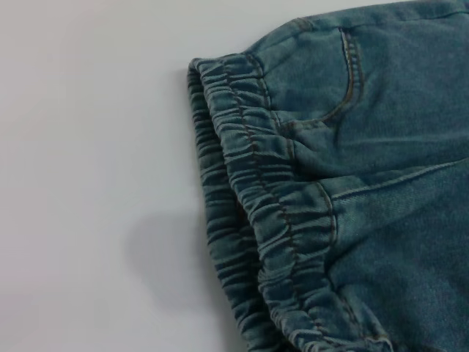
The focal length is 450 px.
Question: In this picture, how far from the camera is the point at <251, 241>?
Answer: 22.8 centimetres or so.

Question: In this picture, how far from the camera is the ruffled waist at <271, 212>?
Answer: 21.8 centimetres or so.

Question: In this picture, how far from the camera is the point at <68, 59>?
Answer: 27.8 centimetres or so.

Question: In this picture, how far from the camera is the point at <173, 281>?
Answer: 22.0 centimetres or so.

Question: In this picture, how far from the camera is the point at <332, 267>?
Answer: 22.6 centimetres or so.

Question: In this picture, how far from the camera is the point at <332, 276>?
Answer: 22.5 centimetres or so.

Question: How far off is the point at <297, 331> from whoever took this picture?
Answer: Somewhere near 20.0 centimetres.

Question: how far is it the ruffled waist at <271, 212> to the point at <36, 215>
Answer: Around 11.9 centimetres.

